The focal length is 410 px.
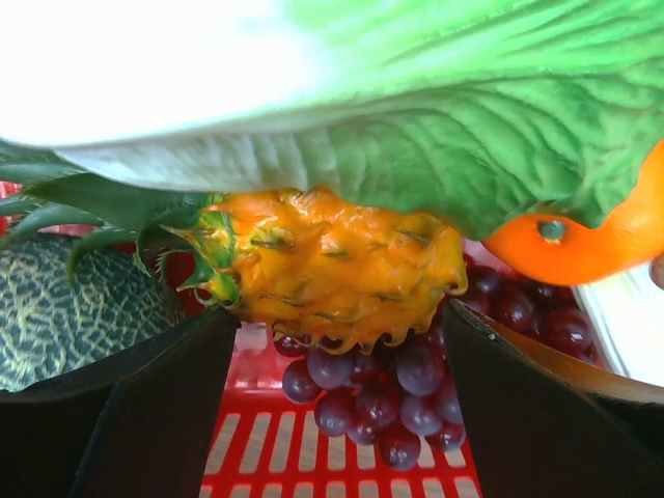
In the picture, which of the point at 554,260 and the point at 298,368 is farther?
the point at 298,368

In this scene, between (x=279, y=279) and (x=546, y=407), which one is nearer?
(x=546, y=407)

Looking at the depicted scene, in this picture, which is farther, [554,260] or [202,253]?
[554,260]

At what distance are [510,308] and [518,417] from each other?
4.20 inches

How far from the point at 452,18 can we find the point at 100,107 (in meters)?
0.064

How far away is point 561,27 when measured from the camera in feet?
0.227

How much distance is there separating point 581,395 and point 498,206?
0.169 feet

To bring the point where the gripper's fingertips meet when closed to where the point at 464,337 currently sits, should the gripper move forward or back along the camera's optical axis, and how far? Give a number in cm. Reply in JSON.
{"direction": "back", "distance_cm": 2.8}

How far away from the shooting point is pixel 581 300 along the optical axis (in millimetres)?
178

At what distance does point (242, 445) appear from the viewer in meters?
0.206

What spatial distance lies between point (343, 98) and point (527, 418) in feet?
0.231

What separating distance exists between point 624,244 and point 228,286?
0.414 ft

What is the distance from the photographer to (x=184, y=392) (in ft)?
0.328

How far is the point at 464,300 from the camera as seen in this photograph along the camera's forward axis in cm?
18.5

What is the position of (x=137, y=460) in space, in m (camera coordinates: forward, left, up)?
(0.077, 0.039, -0.039)

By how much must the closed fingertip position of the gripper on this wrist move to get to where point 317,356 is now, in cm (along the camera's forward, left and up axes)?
(3.6, 0.9, -2.8)

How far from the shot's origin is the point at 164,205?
13.1 centimetres

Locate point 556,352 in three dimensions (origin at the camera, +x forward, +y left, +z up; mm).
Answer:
(93, -50, -22)

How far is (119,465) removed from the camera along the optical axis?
0.235ft

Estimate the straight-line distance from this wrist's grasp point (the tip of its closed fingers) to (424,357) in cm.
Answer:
4.9

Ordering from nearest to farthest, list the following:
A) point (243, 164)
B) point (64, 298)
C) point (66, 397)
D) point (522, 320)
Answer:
point (66, 397)
point (243, 164)
point (64, 298)
point (522, 320)

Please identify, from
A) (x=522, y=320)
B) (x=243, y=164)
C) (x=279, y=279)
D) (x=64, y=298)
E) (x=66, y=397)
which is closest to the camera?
(x=66, y=397)

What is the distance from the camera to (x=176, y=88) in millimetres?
70

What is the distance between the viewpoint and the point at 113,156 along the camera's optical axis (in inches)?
3.45

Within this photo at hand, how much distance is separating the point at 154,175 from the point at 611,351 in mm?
189

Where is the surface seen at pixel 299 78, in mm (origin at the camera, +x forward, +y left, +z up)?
(68, 7, 30)

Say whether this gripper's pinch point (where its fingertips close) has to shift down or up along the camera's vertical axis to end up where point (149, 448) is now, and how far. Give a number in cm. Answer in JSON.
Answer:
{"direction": "down", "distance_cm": 2.2}
